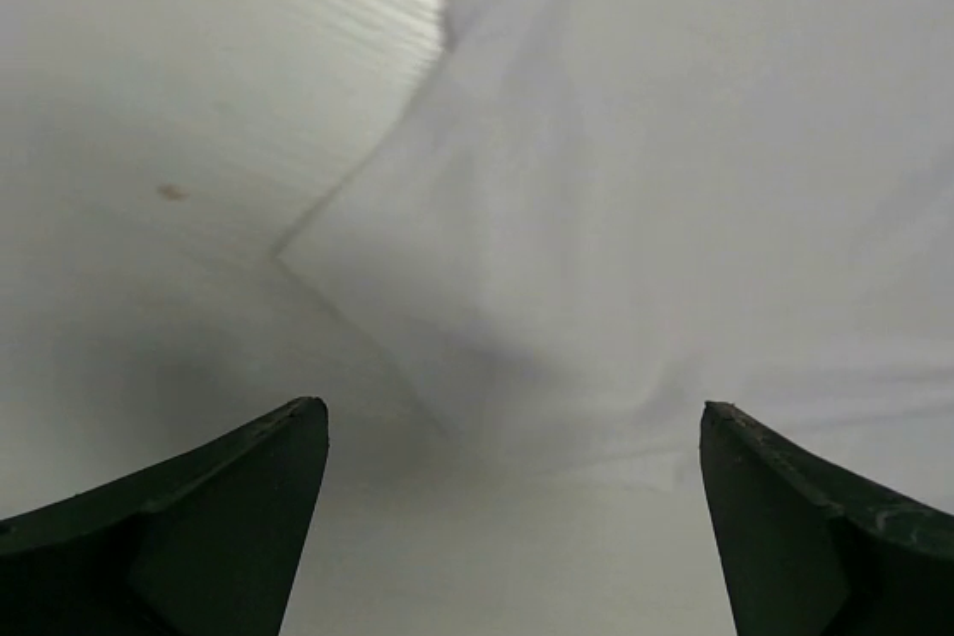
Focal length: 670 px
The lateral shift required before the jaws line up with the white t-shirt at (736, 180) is 7.8 cm to the right.
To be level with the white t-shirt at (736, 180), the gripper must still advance 11.7 cm.
